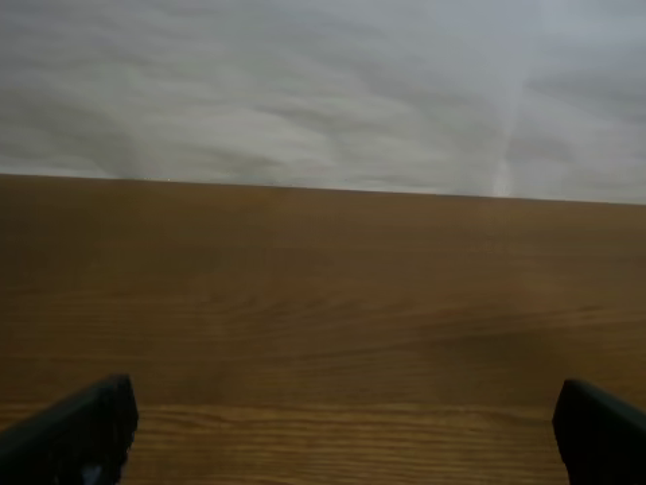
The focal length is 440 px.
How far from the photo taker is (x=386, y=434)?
29.4cm

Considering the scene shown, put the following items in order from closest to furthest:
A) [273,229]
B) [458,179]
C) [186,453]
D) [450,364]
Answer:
[186,453], [450,364], [273,229], [458,179]

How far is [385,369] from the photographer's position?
0.344 m

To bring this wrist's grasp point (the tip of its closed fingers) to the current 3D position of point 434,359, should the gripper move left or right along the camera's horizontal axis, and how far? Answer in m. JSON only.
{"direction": "right", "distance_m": 0.088}

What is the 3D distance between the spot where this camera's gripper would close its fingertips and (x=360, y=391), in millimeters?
241

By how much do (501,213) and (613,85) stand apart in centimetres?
22.2

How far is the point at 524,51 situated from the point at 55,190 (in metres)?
0.645

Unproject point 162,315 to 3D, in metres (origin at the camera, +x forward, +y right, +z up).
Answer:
(0.390, -0.142, -0.065)

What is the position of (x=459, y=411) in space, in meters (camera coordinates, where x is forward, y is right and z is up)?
(0.311, 0.099, -0.122)

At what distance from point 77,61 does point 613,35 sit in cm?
67.7

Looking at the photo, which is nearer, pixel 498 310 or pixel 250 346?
pixel 250 346

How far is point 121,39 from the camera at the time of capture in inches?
21.38

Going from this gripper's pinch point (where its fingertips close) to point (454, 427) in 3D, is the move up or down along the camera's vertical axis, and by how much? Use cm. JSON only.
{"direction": "down", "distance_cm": 9.3}

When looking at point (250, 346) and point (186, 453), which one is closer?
point (186, 453)

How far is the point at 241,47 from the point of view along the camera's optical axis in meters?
0.549

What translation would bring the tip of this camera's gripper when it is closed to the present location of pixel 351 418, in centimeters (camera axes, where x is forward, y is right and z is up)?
(20.8, 1.6, -8.7)

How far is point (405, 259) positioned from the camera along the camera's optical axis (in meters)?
0.488

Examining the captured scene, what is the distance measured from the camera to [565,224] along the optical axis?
0.582 meters

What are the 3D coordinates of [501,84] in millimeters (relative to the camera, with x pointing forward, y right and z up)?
(568, 237, 210)

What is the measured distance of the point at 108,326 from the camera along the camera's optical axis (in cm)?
37.6

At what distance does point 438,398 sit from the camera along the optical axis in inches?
12.64

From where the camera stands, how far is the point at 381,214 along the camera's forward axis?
0.583 metres

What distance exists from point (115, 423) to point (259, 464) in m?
0.207

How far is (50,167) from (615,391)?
28.15 inches

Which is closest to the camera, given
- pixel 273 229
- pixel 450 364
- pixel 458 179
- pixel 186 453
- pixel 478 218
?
pixel 186 453

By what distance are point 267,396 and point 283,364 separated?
33mm

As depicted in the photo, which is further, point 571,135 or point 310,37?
point 571,135
